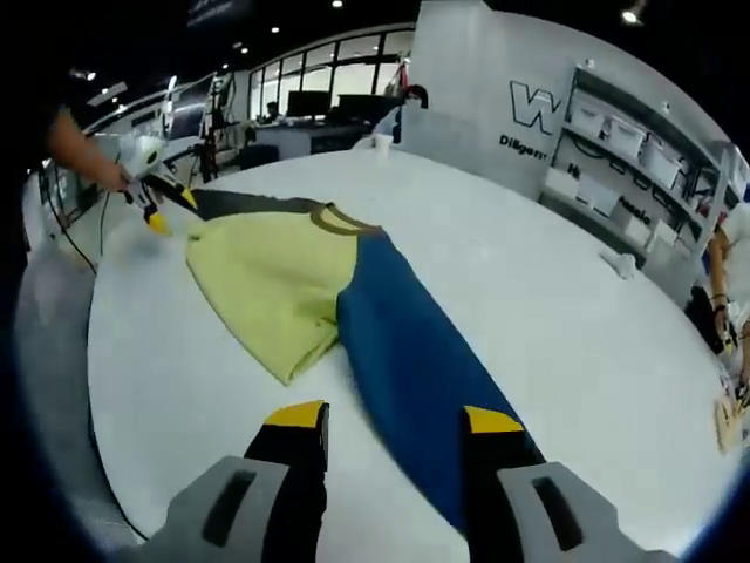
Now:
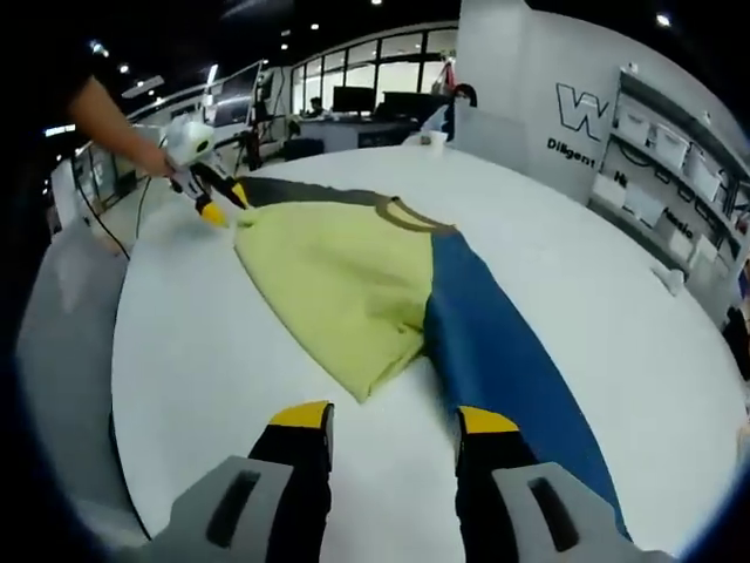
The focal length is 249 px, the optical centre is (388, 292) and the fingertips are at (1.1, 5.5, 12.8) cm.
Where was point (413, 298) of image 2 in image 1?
[329, 296]
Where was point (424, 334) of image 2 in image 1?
[338, 326]
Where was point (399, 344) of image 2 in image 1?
[316, 336]
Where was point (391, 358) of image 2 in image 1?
[309, 348]
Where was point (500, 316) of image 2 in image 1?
[418, 308]
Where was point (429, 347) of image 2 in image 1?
[343, 337]
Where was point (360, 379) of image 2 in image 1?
[285, 367]
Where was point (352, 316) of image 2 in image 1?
[281, 314]
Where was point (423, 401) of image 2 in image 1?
[339, 385]
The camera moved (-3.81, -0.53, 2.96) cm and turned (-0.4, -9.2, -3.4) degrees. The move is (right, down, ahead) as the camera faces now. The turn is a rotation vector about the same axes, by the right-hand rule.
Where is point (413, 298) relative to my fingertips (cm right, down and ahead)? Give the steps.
In image 1: (329, 296)
Lens distortion: small
Corrected for the turn = (329, 296) rotated by (0.4, 9.2, 3.4) degrees = (370, 292)
Disparity in x = 370 - 413 = -43 px
Pixels from centre = 370 - 388 = -18 px
Depth = (focal length · move right - pixels from centre · move ahead) / disparity = (249 · (-3.81) - (-18) · 2.96) / (-43) = (-948.69 - (-53.28)) / (-43) = -895.41 / (-43) = 20.8 cm
Right of the camera = (x - centre x) · depth / focal length = (413 - 388) · 20.8 / 249 = 2.1 cm
Down from the camera = (y - centre y) · depth / focal length = (298 - 292) · 20.8 / 249 = 0.5 cm
From the fingertips = (right, down, depth) - fingertips = (2.1, 0.5, 20.8) - (1.1, 5.5, 12.8) = (1.0, -5.0, 8.0) cm
Is that point where the fingertips would close? no
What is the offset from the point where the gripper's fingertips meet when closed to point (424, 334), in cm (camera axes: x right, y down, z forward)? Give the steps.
In image 1: (338, 326)
Lens distortion: small
Corrected for the turn = (338, 326) rotated by (0.4, 9.2, 3.4) degrees = (377, 322)
Disparity in x = 377 - 424 = -47 px
Pixels from centre = 377 - 388 = -11 px
Depth = (focal length · move right - pixels from centre · move ahead) / disparity = (249 · (-3.81) - (-11) · 2.96) / (-47) = (-948.69 - (-32.56)) / (-47) = -916.13 / (-47) = 19.5 cm
Right of the camera = (x - centre x) · depth / focal length = (424 - 388) · 19.5 / 249 = 2.8 cm
Down from the camera = (y - centre y) · depth / focal length = (334 - 292) · 19.5 / 249 = 3.3 cm
From the fingertips = (right, down, depth) - fingertips = (2.8, 3.3, 19.5) - (1.1, 5.5, 12.8) = (1.7, -2.2, 6.7) cm
Is that point where the fingertips would close? no
